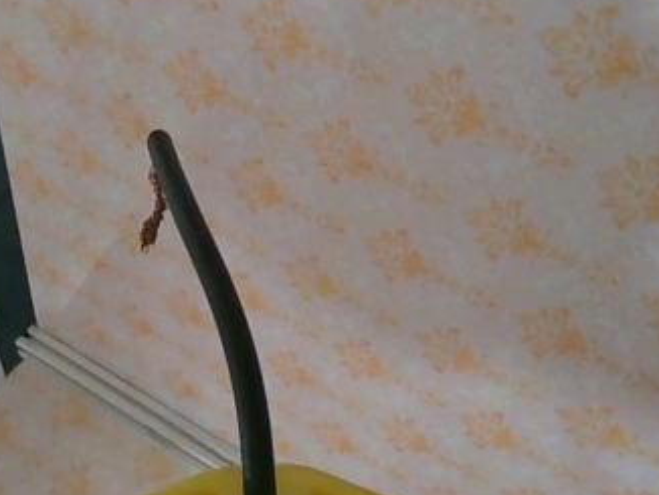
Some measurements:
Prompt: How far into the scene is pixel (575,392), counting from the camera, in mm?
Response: 597 millimetres

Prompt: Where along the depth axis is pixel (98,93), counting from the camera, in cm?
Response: 63.8 centimetres

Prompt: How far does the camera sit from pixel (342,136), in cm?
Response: 54.3 centimetres

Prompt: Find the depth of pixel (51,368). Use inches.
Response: 38.4 inches

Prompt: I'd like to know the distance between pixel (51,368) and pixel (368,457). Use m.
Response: 0.429 metres

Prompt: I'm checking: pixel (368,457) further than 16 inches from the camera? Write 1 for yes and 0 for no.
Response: 1

